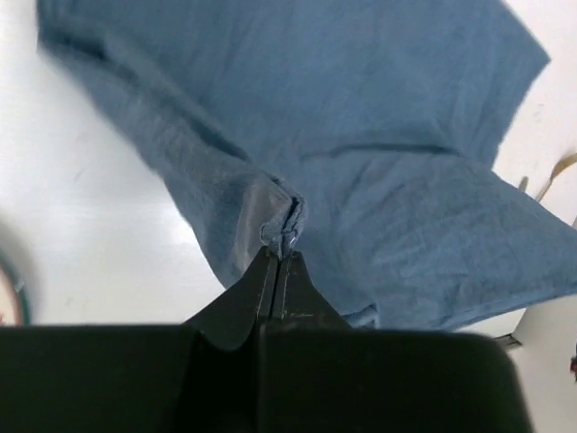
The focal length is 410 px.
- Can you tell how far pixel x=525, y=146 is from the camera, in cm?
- Approximately 52.5 centimeters.
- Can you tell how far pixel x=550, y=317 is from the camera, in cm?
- Approximately 81.5 centimeters.
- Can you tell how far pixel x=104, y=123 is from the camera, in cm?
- Approximately 25.8 centimeters.
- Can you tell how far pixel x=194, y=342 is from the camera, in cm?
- Approximately 4.0 centimeters.
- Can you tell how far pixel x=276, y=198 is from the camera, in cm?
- Approximately 16.8 centimeters.
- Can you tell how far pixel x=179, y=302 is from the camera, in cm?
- Approximately 35.0 centimeters.
